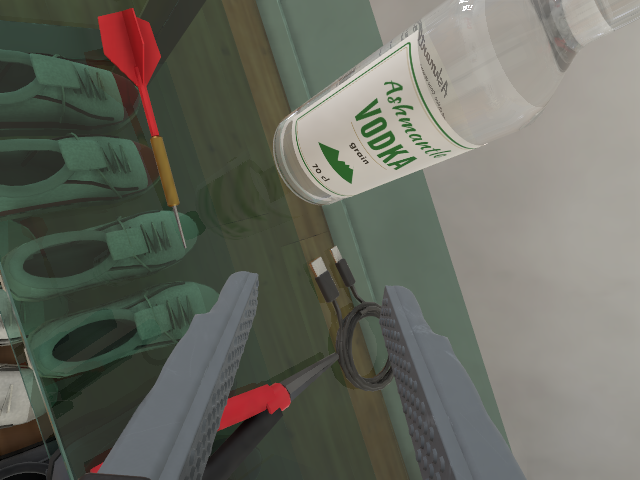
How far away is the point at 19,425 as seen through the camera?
0.721 m

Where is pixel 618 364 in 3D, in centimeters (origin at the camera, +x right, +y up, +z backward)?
(58.1, -24.2, -80.0)

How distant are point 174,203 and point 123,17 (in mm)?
115

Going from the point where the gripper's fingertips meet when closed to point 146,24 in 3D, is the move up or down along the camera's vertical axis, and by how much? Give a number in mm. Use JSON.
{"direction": "up", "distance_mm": 158}

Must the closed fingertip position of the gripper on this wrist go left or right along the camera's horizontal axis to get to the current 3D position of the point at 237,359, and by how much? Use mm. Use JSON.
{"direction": "left", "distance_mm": 25}

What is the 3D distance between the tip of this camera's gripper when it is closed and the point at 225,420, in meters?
0.129

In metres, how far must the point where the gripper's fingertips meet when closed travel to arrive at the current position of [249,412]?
0.131

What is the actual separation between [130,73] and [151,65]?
0.015m

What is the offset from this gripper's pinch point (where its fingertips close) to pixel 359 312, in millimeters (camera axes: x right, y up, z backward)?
(32, -36, -171)

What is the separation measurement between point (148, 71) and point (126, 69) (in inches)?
0.52

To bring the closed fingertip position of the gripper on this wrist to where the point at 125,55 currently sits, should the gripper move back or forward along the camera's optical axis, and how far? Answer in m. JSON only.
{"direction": "forward", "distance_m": 0.081}

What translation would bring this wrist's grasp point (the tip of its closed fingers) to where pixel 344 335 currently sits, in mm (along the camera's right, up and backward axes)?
(19, -52, -159)

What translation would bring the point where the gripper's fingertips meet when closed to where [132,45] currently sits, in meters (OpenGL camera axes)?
(-0.113, 0.141, -0.082)

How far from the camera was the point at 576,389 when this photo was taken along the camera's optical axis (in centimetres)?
86.9

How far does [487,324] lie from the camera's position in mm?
981

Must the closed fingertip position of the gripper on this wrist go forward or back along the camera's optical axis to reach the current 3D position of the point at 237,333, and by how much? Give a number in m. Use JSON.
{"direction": "back", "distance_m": 0.044}

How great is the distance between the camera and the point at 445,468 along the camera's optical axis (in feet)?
0.273

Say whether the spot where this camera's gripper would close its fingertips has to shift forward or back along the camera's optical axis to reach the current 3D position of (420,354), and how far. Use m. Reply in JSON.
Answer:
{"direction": "back", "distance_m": 0.049}

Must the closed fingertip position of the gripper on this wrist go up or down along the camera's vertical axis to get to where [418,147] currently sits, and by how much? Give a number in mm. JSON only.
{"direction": "up", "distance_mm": 78}

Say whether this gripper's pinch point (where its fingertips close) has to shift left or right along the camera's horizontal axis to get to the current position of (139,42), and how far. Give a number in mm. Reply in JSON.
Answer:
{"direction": "left", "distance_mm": 106}
